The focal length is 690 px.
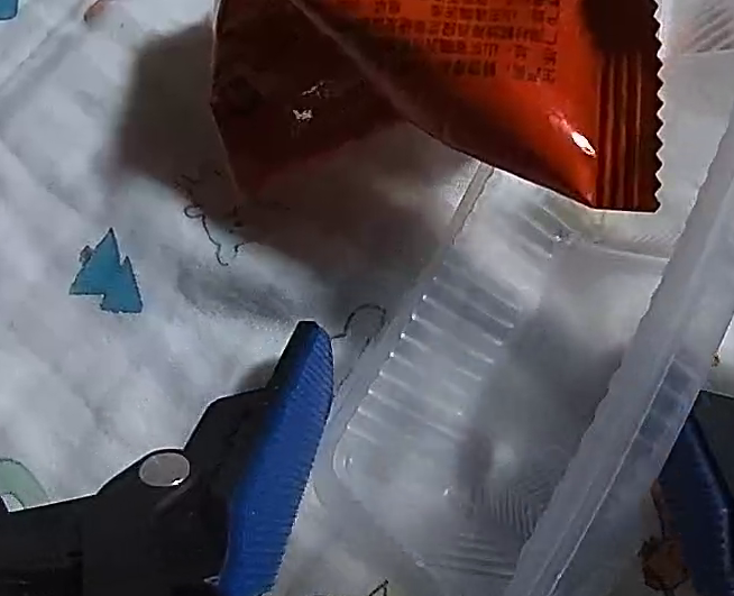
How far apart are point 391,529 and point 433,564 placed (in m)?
0.01

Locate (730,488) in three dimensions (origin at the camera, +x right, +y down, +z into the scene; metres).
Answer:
(0.042, 0.025, 0.073)

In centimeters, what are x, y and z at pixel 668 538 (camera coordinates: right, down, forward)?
(5.4, 4.7, 11.5)

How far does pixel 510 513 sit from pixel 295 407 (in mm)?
47

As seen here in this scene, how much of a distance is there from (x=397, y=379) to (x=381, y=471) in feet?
0.06

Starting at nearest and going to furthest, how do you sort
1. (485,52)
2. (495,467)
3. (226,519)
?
(226,519) < (485,52) < (495,467)

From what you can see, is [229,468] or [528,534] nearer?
[229,468]

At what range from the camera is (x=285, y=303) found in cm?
13.7

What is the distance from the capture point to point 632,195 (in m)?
0.10

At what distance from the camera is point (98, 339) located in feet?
0.46

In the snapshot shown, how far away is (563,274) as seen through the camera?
13.1 centimetres

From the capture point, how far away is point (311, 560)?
0.12m

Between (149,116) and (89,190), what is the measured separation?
23 millimetres

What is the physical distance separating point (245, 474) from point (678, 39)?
0.342ft

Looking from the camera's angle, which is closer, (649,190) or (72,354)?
(649,190)

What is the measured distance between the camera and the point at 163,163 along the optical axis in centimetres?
15.0

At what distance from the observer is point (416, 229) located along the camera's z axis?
0.453 feet

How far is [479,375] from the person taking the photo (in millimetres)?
128

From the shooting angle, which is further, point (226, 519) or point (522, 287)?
point (522, 287)

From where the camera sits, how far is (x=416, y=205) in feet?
0.46

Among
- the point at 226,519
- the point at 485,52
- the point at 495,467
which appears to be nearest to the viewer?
the point at 226,519

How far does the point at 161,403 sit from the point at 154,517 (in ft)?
0.20

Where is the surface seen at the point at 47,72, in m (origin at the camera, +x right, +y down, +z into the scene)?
(-0.087, -0.055, 0.162)
